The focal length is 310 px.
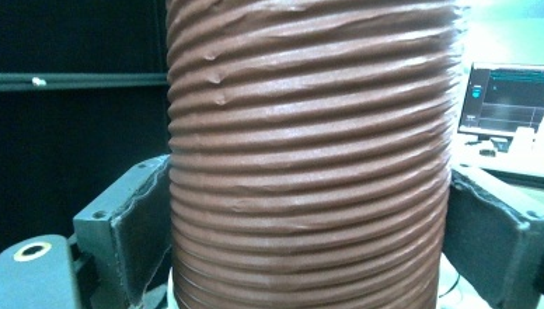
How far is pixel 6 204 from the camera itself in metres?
0.760

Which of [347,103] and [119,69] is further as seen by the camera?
[119,69]

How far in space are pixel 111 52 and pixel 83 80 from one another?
0.140 meters

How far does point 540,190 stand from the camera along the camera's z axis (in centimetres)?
89.3

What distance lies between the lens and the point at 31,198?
0.804 m

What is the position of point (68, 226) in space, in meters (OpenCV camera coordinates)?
(-0.601, 0.213, 0.896)

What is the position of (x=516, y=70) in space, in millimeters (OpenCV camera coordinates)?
(1170, -399, 1437)

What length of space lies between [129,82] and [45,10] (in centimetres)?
27.3

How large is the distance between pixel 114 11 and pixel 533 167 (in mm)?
1580

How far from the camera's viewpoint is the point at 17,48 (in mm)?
737

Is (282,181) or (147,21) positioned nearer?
(282,181)

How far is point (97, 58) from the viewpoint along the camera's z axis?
0.906 m

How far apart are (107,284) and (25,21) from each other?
95.5 centimetres

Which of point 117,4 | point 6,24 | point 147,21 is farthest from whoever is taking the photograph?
point 147,21

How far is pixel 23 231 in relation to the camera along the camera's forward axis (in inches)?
31.38

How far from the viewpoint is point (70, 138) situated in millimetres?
866

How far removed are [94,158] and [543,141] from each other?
5.541 ft

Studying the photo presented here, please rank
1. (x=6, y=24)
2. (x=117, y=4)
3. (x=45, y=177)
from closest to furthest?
(x=6, y=24) < (x=45, y=177) < (x=117, y=4)

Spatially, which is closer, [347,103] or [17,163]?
[347,103]

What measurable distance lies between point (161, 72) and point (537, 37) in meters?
3.442

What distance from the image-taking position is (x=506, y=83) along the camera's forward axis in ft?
4.796

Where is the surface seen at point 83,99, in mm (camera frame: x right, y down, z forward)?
(-544, -160, 878)

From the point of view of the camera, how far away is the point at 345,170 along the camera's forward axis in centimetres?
5.4
